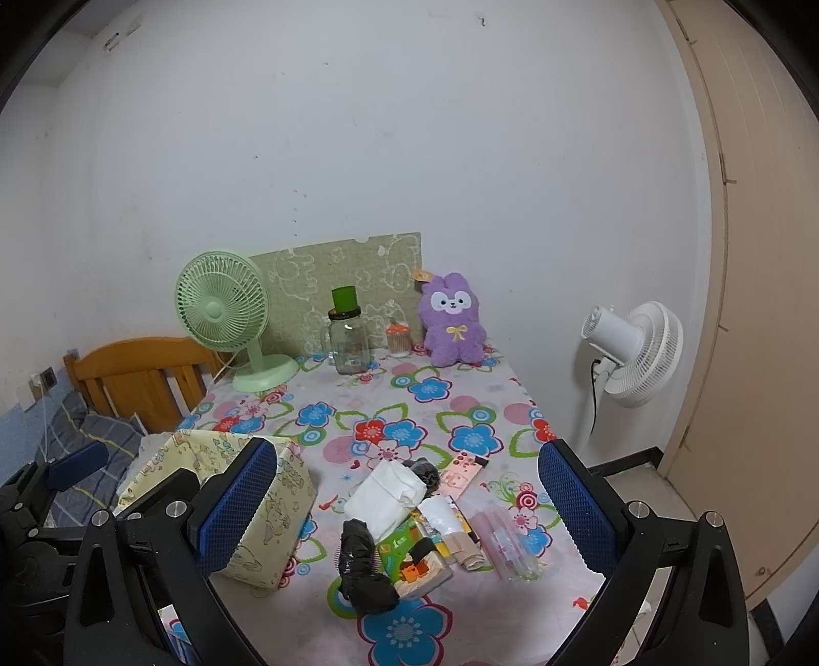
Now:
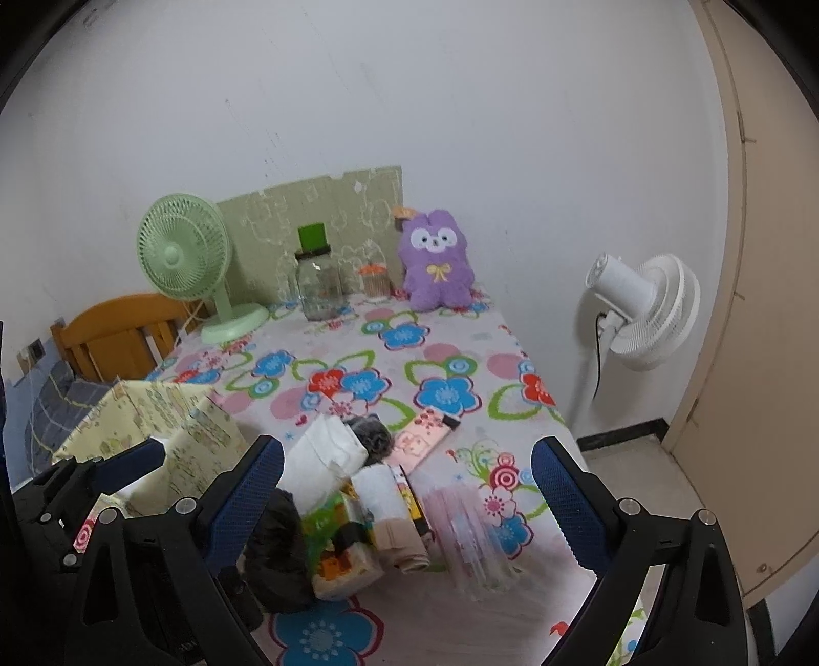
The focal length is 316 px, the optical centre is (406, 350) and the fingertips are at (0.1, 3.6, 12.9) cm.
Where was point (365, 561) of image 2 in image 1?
[440, 563]
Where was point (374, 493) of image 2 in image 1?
[438, 516]
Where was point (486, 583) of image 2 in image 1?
[524, 573]
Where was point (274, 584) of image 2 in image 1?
[370, 590]
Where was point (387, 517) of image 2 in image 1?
[450, 532]
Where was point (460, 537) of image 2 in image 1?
[502, 543]
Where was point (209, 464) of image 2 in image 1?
[291, 503]
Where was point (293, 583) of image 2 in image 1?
[384, 588]
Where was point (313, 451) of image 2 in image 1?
[381, 488]
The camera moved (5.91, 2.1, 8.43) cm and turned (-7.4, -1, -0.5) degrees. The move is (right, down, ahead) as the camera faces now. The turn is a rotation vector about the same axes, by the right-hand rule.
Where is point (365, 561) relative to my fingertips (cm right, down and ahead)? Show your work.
Same point in image 1: (440, 563)
Lens distortion: too large to triangulate
Depth ≈ 17.0 cm
Right of the camera ≈ -2.7 cm
Down from the camera ≈ 13.6 cm
Offset = (right, down, depth) - fingertips = (-2.7, 13.6, 17.0) - (0.1, 3.6, 12.9) = (-2.8, 10.0, 4.1) cm
If I closed now, would that point be between the fingertips? no
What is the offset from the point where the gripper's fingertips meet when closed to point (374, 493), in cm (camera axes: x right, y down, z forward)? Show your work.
Same point in image 1: (438, 516)
Lens distortion: too large to triangulate
Depth ≈ 21.8 cm
Right of the camera ≈ -2.4 cm
Down from the camera ≈ 10.6 cm
Offset = (right, down, depth) - fingertips = (-2.4, 10.6, 21.8) - (0.1, 3.6, 12.9) = (-2.5, 7.0, 8.9) cm
If I closed now, would that point be between the fingertips? no
